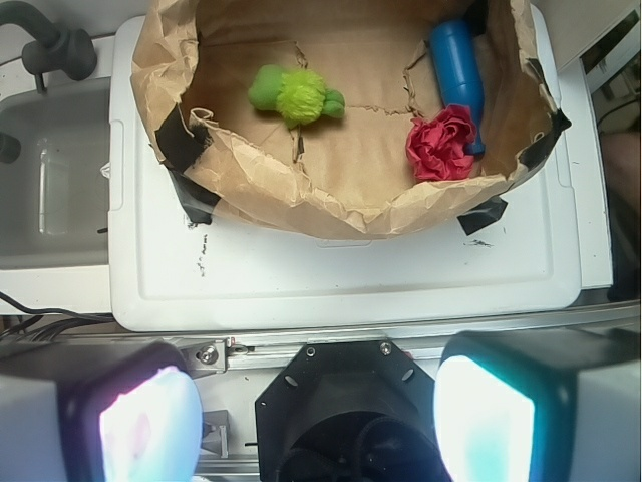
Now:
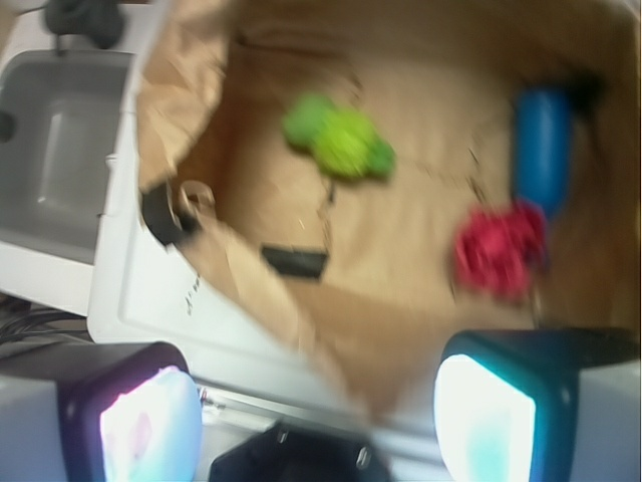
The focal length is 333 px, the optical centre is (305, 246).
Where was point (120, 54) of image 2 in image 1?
[98, 80]
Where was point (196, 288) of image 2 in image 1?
[204, 252]
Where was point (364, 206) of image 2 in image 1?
[329, 148]
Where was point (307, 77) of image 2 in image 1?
[259, 60]
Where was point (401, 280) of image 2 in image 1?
[376, 200]
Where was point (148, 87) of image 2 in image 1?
[140, 70]
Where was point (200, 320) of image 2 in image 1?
[214, 279]
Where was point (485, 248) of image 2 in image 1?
[430, 144]
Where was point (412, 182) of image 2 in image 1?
[364, 120]
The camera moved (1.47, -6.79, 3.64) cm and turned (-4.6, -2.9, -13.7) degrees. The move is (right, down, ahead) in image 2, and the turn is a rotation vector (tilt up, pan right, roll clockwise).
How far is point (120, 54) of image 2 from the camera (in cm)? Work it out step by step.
Match in image 1: (98, 80)
Lens distortion: too large to triangulate
Estimated depth ≈ 26.8 cm
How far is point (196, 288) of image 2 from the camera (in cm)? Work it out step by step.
Match in image 1: (204, 252)
Lens distortion: small
With the camera's turn undone = (204, 252) rotated by (4.6, 2.9, 13.7) degrees = (226, 204)
Shift in y = 204 − 288 = -84 px
Pixels from centre = 204 − 246 = -42 px
Depth = (focal length × move down − pixels from centre × move ahead) / shift = (333 × (-6.79) − (-42) × 3.64) / (-84) = (-2261.07 − (-152.88)) / (-84) = -2108.19 / (-84) = 25.1 cm
